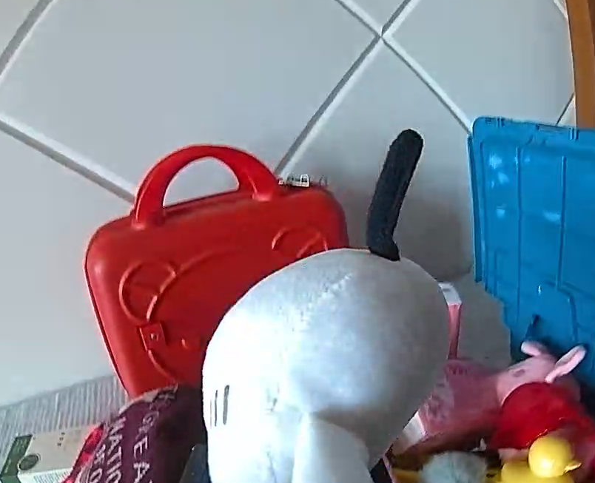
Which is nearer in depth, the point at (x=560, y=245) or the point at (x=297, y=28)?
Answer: Of the point at (x=560, y=245) and the point at (x=297, y=28), the camera is closer to the point at (x=560, y=245).
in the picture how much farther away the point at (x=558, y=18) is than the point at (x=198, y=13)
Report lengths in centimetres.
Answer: Compared with the point at (x=198, y=13), the point at (x=558, y=18) is farther from the lens by 21.3 centimetres.
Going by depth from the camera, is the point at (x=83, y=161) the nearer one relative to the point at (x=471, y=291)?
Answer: yep
